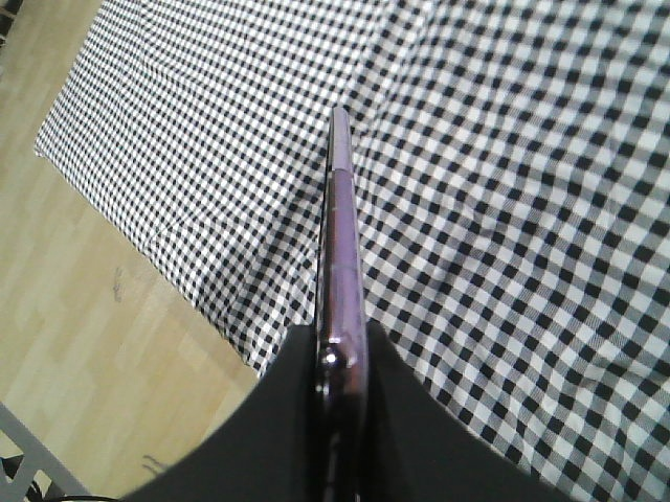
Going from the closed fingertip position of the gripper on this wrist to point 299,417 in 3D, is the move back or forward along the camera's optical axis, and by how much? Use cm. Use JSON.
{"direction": "back", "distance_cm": 3.8}

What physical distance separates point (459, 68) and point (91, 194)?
78.0cm

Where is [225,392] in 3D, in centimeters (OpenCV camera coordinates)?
(-29.2, 42.7, 138.4)

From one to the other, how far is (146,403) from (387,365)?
164.5 centimetres

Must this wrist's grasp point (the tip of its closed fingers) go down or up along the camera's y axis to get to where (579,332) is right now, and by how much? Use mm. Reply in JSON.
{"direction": "down", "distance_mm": 41}

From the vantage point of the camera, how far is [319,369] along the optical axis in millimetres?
97

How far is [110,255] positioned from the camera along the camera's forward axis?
6.170 feet

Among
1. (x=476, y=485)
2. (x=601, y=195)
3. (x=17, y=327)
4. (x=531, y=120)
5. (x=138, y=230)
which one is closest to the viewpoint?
(x=476, y=485)

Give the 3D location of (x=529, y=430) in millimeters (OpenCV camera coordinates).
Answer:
(141, 144, 380)

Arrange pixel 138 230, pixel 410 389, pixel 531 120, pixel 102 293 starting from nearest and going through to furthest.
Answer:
pixel 410 389 < pixel 531 120 < pixel 138 230 < pixel 102 293

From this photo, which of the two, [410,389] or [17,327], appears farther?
[17,327]

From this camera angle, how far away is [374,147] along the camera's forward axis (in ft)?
1.679

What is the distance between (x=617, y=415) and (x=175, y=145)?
72.5 centimetres

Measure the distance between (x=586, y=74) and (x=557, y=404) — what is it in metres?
0.246

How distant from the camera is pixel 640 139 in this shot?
35.8 cm

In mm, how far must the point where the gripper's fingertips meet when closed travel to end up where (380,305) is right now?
343

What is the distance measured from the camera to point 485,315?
16.81 inches

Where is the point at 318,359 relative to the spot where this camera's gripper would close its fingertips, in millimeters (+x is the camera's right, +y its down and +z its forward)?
(-3, -6, -21)

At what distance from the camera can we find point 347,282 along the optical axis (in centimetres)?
11.7

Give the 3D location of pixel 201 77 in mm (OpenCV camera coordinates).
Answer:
(-220, -255, 854)

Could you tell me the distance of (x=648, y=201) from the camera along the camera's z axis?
1.142 feet

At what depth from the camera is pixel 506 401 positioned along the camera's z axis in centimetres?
39.7

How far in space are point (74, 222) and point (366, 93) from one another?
6.017 ft

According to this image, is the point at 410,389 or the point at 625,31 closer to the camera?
the point at 410,389

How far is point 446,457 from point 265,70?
2.486 feet

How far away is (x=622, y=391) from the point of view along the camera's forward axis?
35.1cm

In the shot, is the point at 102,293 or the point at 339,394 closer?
the point at 339,394
